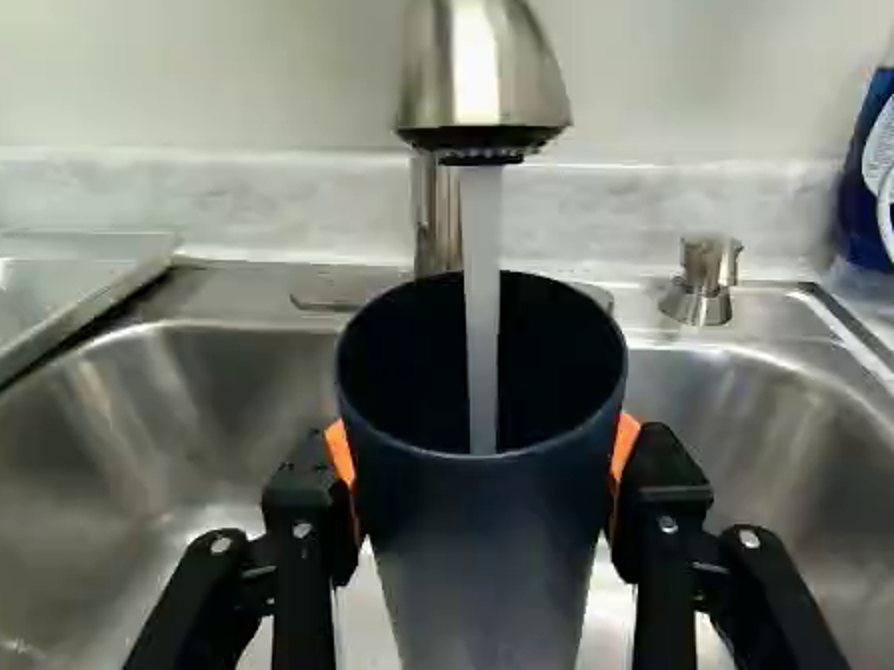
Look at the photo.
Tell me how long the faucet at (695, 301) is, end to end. Roughly 0.067 meters
